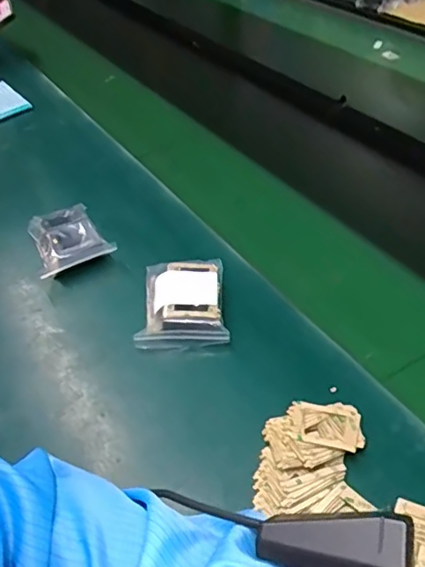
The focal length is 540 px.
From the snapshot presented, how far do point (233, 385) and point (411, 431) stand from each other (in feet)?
0.494

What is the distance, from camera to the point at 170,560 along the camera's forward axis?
0.896 ft

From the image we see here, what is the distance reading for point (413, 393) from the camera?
477 millimetres

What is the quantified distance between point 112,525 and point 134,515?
1.4 centimetres

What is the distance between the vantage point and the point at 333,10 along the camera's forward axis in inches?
45.42

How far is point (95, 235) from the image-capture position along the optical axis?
0.608 meters

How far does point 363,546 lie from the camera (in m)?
0.238

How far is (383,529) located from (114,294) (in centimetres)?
38.1

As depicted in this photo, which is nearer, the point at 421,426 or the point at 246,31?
the point at 421,426

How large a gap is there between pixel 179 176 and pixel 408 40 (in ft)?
2.942

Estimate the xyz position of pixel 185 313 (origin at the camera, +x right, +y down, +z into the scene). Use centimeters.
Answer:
(-2.6, 2.9, 50.8)

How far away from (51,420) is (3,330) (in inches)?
5.24

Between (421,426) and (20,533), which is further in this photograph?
(421,426)

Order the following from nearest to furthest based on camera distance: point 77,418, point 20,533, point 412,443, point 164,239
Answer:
point 20,533
point 412,443
point 77,418
point 164,239

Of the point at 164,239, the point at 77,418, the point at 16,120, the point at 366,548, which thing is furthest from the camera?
the point at 16,120

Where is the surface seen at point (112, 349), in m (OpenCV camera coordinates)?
(-0.098, 0.064, 0.514)

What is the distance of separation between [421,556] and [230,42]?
1392mm

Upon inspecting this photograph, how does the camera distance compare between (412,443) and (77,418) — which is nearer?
(412,443)

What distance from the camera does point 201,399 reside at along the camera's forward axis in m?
0.479

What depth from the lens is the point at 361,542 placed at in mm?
239

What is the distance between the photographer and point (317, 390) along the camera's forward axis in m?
0.466

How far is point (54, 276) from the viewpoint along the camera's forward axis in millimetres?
594

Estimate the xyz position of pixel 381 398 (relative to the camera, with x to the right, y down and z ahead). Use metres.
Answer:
(0.143, 0.098, 0.459)
